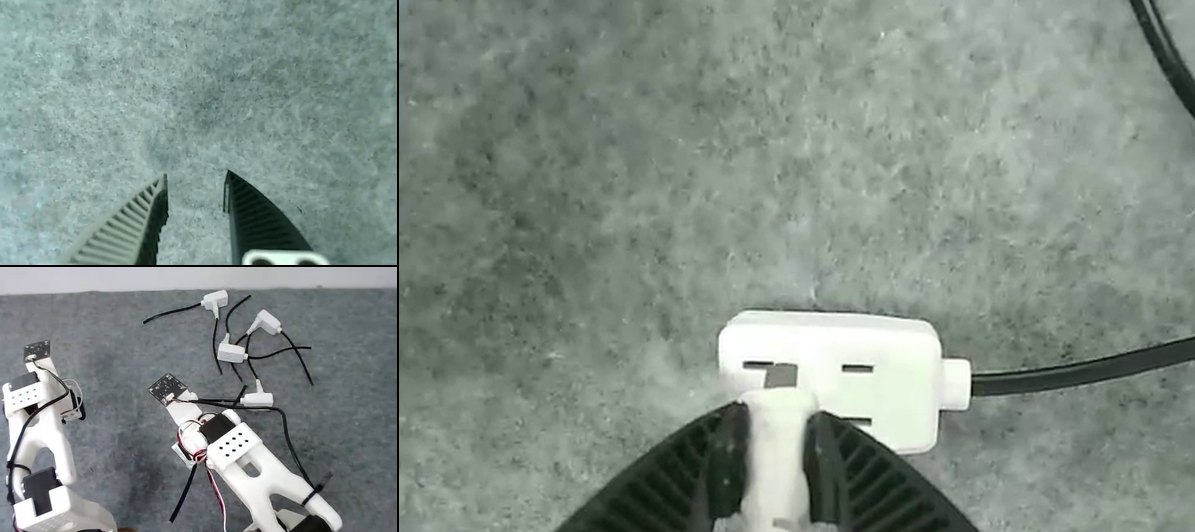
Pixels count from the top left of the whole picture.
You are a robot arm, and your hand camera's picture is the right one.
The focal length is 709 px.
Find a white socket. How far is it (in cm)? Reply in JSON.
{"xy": [838, 371], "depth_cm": 16.1}
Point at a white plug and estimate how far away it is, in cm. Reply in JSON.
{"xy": [769, 490], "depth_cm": 12.7}
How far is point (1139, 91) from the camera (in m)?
0.170
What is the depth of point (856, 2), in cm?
16.5
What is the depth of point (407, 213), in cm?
17.0
